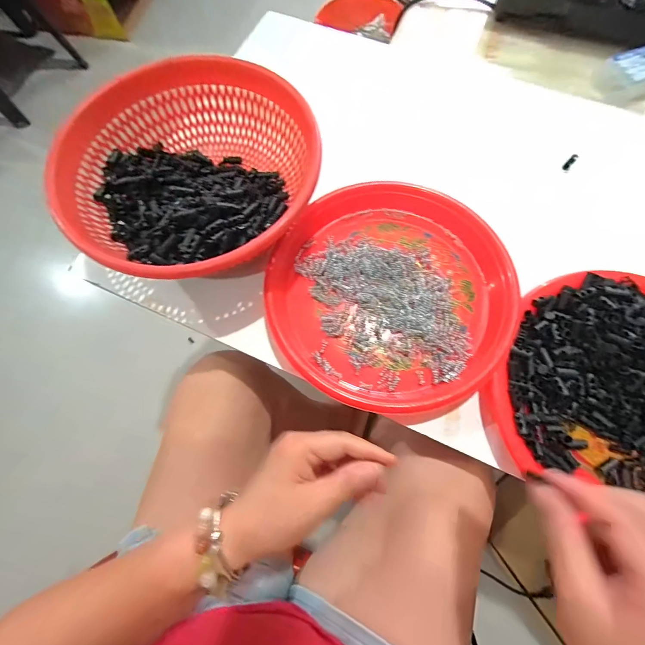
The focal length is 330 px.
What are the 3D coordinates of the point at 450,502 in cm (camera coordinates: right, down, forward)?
(13.0, 18.3, 33.4)

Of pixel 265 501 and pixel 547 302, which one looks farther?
pixel 547 302

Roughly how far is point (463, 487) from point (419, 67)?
2.108 ft

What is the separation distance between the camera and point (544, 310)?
335mm

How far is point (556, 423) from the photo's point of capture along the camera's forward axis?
0.307m

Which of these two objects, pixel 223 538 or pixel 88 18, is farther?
pixel 88 18

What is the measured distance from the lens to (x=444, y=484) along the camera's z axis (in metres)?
0.342

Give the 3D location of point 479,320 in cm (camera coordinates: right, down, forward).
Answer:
(17.2, -0.3, 36.0)

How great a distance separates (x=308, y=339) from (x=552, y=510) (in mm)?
238

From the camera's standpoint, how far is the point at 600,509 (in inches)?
7.65

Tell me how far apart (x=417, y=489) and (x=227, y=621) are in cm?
21.3

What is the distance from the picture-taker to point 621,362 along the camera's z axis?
295 mm

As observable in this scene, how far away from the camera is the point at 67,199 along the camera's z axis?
0.316m

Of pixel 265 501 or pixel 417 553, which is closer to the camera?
pixel 265 501

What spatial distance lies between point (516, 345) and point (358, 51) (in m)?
0.556

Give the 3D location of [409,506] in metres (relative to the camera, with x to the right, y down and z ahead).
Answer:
(0.092, 0.194, 0.347)

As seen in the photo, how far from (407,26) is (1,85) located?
170.1 cm

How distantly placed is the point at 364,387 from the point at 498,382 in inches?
4.93

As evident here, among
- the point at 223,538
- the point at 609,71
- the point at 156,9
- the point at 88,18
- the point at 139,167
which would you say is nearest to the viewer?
the point at 223,538

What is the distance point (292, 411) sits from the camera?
0.502 metres

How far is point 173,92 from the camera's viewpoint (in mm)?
376

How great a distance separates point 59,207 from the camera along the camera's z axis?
11.86 inches

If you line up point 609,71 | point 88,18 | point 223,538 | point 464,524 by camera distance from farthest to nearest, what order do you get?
1. point 88,18
2. point 609,71
3. point 464,524
4. point 223,538
